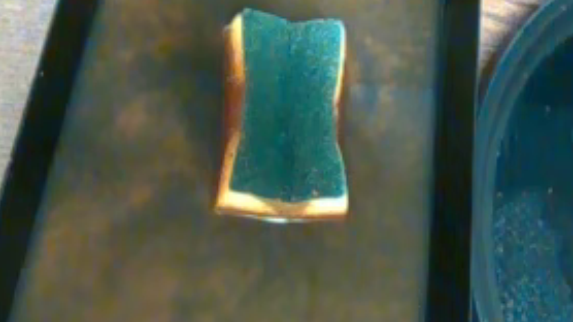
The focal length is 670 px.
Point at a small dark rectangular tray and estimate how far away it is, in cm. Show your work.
Pixel: (159, 312)
Edges: (28, 105), (471, 165)
Size in the image = √((471 - 28)² + (165 - 105)²) = 447 px
Physical size ≈ 18.7 cm
Depth = focal length · physical size / size in the image = 670 · 18.7 / 447 = 28.0 cm
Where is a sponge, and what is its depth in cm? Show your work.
Pixel: (283, 166)
Edges: (280, 220), (292, 22)
Size in the image = √((292 - 280)² + (220 - 22)²) = 198 px
Physical size ≈ 9.0 cm
Depth = focal length · physical size / size in the image = 670 · 9.0 / 198 = 30.5 cm
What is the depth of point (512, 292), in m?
0.31
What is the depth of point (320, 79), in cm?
29.4
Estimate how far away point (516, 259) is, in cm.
31.3
